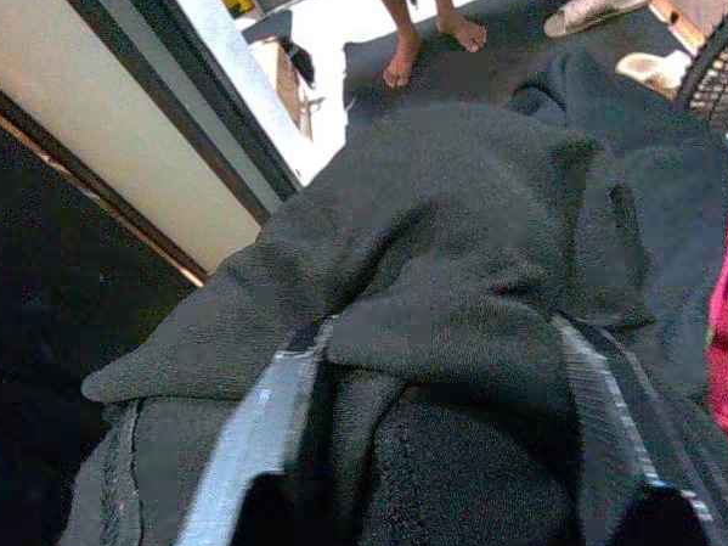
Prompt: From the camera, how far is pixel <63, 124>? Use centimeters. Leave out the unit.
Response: 89.4

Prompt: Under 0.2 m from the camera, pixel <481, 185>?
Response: Yes.

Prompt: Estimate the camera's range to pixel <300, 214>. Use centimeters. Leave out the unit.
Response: 13.6

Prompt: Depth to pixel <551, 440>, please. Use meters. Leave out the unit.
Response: 0.083

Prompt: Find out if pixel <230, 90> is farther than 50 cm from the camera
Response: Yes.

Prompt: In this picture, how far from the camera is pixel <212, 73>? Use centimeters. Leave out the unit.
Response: 89.5

